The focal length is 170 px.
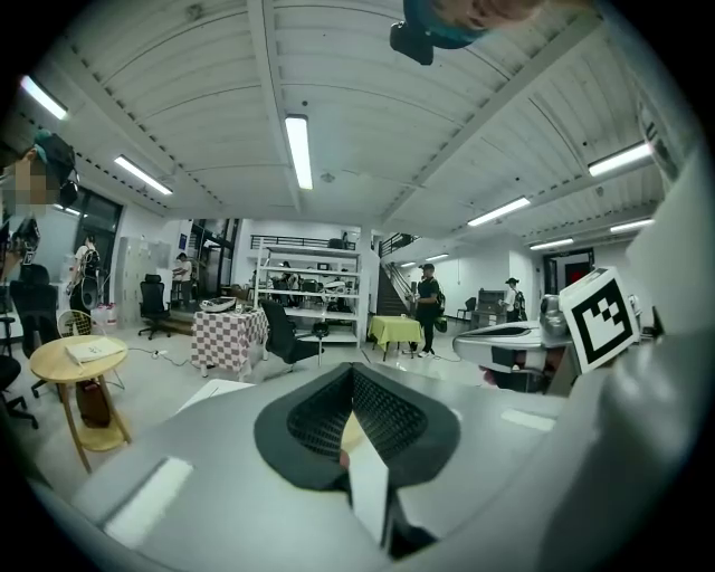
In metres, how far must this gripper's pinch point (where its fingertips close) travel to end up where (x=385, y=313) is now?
5.848

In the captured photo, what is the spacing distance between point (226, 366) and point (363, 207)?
3.674 metres

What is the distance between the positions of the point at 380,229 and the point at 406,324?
2355mm

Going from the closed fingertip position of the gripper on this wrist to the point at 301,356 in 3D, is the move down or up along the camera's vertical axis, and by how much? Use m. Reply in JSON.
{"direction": "down", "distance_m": 0.698}

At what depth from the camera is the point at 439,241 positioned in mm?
5179

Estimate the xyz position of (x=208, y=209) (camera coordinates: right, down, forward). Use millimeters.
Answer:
(-3557, -1817, 3161)

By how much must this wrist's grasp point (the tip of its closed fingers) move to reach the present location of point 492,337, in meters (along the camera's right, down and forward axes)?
(0.138, 0.004, 0.034)

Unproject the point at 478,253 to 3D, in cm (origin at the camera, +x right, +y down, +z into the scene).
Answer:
(390.7, -95.6, 452.6)

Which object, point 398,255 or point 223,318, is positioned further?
point 398,255

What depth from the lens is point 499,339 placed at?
136 mm

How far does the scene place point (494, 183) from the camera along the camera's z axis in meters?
2.035

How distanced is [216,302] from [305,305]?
2355mm

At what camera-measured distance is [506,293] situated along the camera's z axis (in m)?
3.668

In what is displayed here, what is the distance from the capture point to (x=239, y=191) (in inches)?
109.11

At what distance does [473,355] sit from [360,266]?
355.0 cm

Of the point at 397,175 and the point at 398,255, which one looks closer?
the point at 397,175

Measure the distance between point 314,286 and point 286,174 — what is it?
1.968m

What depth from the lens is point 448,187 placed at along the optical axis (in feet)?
7.963

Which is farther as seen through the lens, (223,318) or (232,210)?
(232,210)

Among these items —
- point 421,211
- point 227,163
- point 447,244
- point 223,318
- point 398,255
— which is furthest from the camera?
point 398,255

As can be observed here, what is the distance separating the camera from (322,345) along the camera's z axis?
3229mm

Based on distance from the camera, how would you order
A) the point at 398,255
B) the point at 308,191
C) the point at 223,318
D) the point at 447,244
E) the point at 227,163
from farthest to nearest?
the point at 398,255 > the point at 447,244 > the point at 308,191 > the point at 227,163 > the point at 223,318

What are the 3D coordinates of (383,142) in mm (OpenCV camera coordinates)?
(373, -1763, 1721)

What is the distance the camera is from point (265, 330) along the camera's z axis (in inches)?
85.21

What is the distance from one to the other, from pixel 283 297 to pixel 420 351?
11.564 feet

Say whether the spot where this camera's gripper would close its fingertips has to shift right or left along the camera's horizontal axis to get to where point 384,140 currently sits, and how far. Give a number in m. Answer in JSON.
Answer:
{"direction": "right", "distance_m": 0.373}

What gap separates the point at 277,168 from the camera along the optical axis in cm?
221.3
